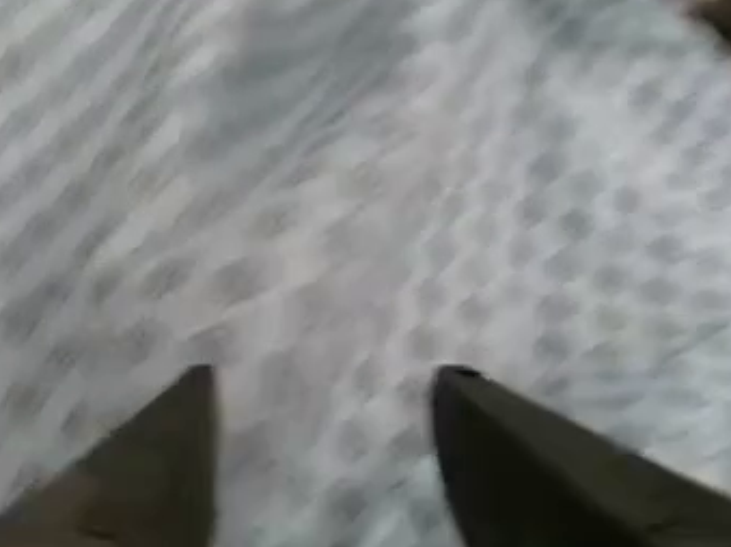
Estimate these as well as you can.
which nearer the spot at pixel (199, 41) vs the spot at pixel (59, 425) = The spot at pixel (59, 425)
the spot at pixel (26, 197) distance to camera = 16.5 cm
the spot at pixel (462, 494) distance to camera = 9.7 cm
